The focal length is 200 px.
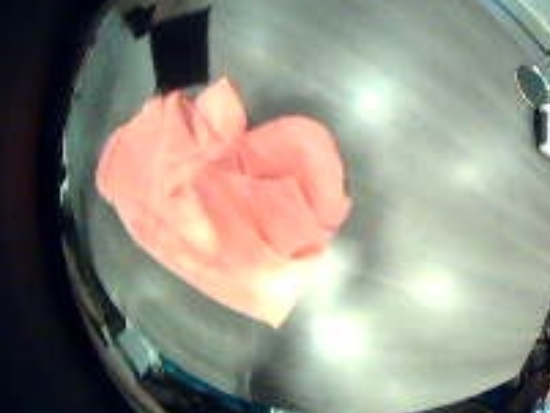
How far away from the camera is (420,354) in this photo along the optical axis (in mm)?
281

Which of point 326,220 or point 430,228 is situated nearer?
point 326,220

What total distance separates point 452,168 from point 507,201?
0.167 meters

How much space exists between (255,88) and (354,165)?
0.662 feet

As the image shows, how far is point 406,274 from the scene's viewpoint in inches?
11.12

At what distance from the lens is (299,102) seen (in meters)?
0.318

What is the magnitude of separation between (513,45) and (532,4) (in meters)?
1.192

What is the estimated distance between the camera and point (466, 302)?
25.6 cm

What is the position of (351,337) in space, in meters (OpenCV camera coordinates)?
(0.092, 0.215, 0.306)

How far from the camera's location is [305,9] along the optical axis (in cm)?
32.3

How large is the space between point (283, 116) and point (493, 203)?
0.425 m

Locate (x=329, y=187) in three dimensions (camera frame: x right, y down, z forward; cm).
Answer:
(5.1, -1.8, 20.1)

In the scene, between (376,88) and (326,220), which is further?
(376,88)

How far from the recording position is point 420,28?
26.8 cm

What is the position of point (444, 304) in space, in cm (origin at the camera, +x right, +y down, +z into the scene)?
(26.3, 19.5, 26.7)

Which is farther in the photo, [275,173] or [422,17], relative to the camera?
[422,17]

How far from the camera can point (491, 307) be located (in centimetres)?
24.1

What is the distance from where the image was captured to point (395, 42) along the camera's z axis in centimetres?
28.2

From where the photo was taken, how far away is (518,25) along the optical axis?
0.379 metres

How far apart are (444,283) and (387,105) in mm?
336

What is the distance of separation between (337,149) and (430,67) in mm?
258
